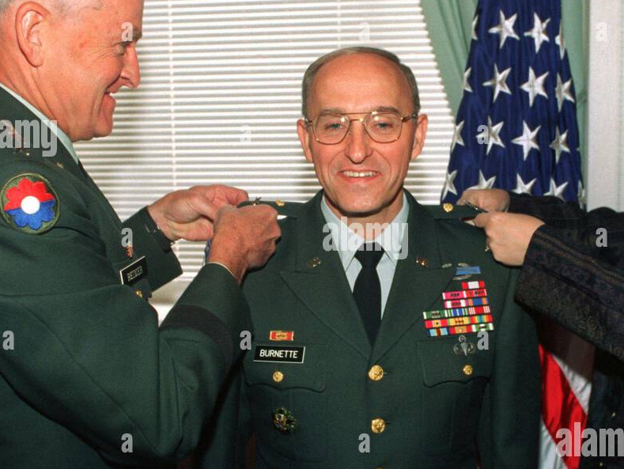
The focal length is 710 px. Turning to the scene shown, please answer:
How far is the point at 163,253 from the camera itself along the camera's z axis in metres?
2.39

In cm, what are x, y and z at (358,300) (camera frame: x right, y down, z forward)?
(13, 19, 201)

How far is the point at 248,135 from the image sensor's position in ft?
12.0

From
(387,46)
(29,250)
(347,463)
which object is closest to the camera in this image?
(29,250)

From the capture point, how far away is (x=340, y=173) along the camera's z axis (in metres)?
1.94

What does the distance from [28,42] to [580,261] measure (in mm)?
1482

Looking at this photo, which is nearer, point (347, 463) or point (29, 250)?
point (29, 250)

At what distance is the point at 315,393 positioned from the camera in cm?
192

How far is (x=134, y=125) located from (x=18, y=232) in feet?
8.13

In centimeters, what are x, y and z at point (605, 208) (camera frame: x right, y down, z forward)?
(114, -10, 269)

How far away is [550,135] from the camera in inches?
118

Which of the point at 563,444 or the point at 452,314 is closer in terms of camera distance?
the point at 452,314

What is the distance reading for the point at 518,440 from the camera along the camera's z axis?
79.3 inches

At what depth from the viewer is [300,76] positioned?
3579mm

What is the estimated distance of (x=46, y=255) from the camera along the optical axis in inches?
56.4

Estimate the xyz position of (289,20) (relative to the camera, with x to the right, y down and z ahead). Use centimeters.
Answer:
(-11, -104, 357)

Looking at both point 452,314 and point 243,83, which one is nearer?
point 452,314

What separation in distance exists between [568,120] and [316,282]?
159 centimetres

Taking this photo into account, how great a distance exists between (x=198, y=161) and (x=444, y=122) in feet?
4.17

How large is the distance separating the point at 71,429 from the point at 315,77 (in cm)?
108

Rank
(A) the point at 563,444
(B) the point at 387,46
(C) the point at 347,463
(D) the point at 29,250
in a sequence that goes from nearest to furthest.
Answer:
(D) the point at 29,250 → (C) the point at 347,463 → (A) the point at 563,444 → (B) the point at 387,46

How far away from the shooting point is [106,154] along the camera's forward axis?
12.7 feet

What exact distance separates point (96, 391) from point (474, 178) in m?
2.04
